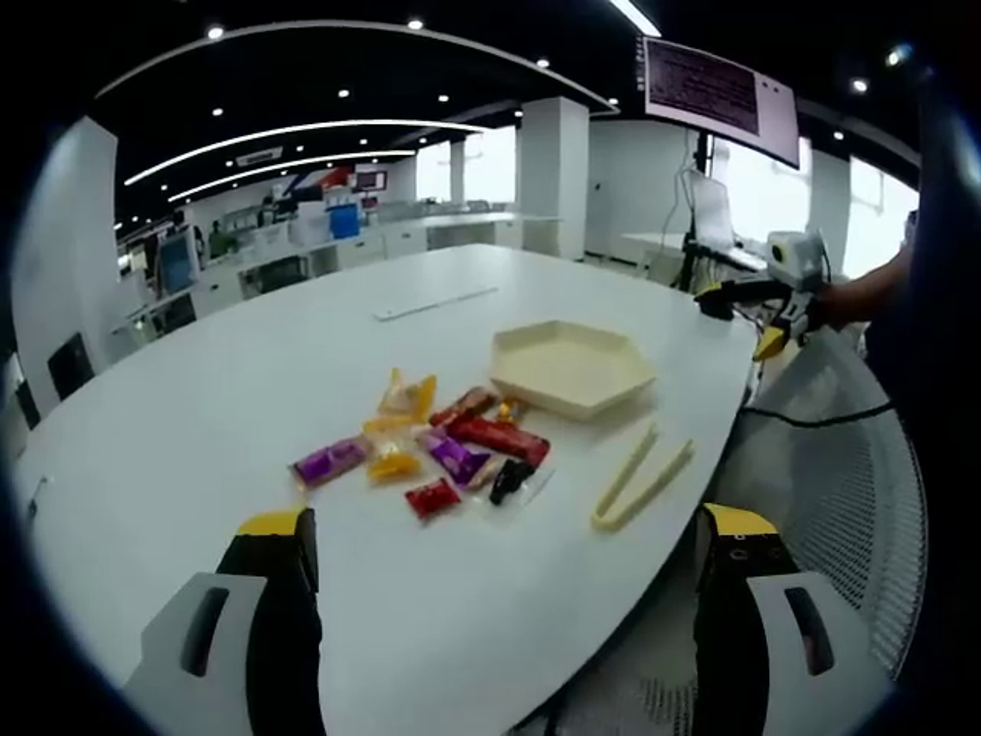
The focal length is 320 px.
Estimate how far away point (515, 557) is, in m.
0.204
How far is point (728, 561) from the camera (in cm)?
6.2
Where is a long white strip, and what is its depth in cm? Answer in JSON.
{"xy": [362, 154], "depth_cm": 526.2}
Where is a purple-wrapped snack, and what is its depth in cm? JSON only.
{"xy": [342, 456], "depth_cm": 26.3}
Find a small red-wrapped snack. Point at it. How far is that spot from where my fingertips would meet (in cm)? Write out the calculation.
Where the fingertips would meet: at (497, 497), depth ≈ 12.4 cm
Small red-wrapped snack: at (498, 436), depth ≈ 29.9 cm
Forward = object depth − fingertip depth = 29.9 − 12.4 = 17.5 cm
Right of the fingertips ≈ -0.2 cm
Down from the fingertips ≈ 0.9 cm
Total distance = √(forward² + right² + down²) = √(17.5² + (-0.2)² + 0.9²) = 17.5 cm
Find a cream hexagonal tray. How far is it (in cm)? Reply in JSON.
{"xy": [570, 368], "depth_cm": 42.6}
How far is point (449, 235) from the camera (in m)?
3.341
